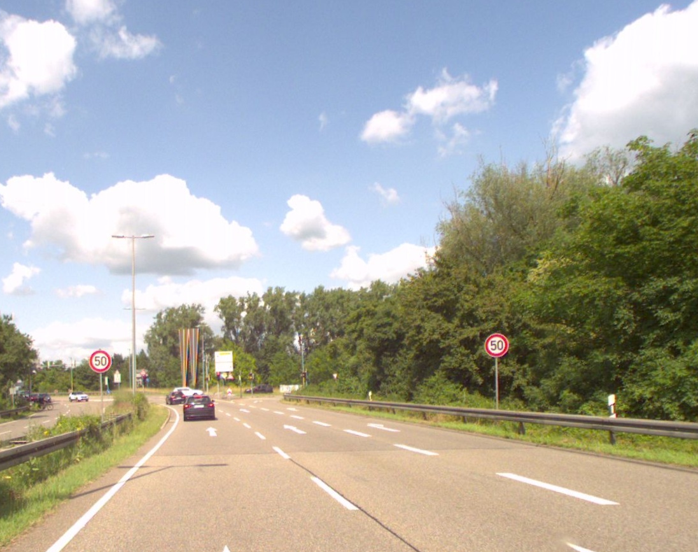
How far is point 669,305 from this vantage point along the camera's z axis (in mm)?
20572

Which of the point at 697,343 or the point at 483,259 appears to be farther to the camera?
the point at 483,259

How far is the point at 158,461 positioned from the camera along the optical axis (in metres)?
13.0

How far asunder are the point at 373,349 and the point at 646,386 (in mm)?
24734

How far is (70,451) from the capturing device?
1179cm

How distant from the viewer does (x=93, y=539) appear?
5680 millimetres

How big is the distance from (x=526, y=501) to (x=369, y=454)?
6.42 meters

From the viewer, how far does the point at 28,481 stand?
8648mm

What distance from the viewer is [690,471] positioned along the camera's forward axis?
12.4 m

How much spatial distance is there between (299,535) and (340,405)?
37.4 meters

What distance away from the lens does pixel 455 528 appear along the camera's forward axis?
697cm

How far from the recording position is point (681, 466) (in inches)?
499

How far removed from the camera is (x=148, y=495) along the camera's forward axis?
337 inches

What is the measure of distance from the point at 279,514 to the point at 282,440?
11.5m

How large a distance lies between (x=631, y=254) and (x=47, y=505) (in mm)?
18919

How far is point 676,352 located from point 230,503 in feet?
53.9

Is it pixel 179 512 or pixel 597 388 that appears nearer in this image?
pixel 179 512

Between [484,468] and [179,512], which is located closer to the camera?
[179,512]

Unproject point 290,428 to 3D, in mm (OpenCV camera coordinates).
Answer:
(-2298, 5900, 24117)

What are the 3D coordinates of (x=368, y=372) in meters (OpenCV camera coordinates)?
(1.16, 6.92, 46.20)

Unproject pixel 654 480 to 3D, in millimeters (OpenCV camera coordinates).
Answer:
(4810, 3346, 11120)

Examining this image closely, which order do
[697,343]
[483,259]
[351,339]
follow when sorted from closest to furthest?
[697,343] → [483,259] → [351,339]

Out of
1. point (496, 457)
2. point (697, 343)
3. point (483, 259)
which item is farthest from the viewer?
point (483, 259)
